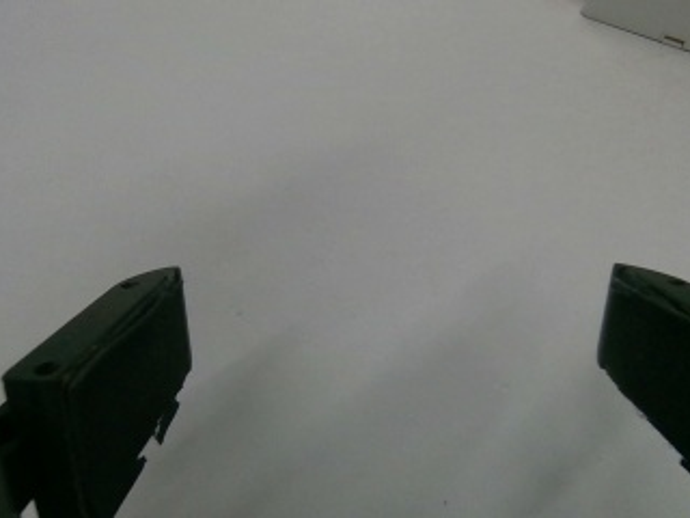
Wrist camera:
please estimate depth for the spot at pixel (11, 216)
Use m. Digits only.
Answer: 0.147
how far between the spot at pixel (11, 216) and the spot at pixel (80, 59)
Use m. Digits only.
Answer: 0.084
Along the viewing direction, how far away is the spot at pixel (449, 206)? Use m. Digits only.
Answer: 0.150
Need to know if the spot at pixel (80, 59) is further from the camera than the spot at pixel (160, 210).
Answer: yes
The spot at pixel (624, 473) is how far from the camera? Use m. Digits only.
Answer: 0.107
The spot at pixel (203, 102) is how far from the camera? Use m. Digits only.
Answer: 0.177
Looking at this photo, what's the depth of the spot at pixel (255, 331)? Use m. Digits only.
Answer: 0.125
how far between the spot at pixel (203, 102) and the spot at pixel (160, 210)
Use m. Digits only.
Answer: 0.053
